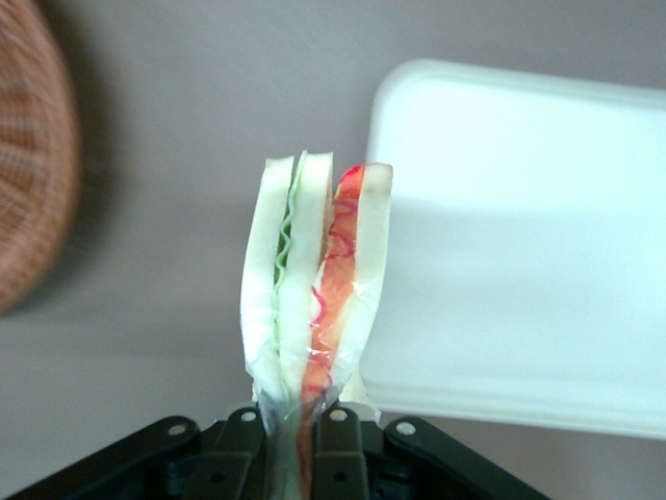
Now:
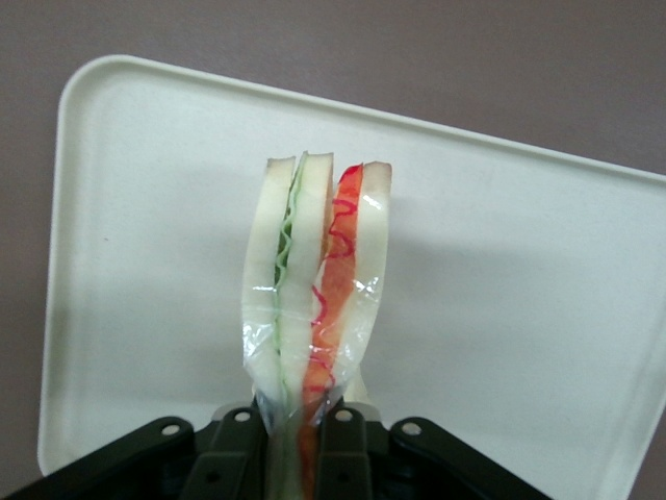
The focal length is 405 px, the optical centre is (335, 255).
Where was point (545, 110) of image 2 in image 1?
out of view
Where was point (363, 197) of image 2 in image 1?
moved
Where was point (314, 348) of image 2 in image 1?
moved
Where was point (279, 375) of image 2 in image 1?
moved
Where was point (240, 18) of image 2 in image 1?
[507, 24]
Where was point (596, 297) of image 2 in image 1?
out of view
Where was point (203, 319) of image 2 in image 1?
[461, 265]
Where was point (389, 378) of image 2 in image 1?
[602, 304]
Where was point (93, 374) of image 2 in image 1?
hidden
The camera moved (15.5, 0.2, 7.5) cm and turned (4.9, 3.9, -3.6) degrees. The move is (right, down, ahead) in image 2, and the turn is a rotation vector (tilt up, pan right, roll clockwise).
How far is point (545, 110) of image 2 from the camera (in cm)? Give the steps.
In image 1: out of view, so can't triangulate
Depth by eye ≈ 23.2 cm
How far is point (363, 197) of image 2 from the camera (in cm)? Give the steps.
In image 1: it moved, so can't triangulate
Depth by eye ≈ 11.9 cm
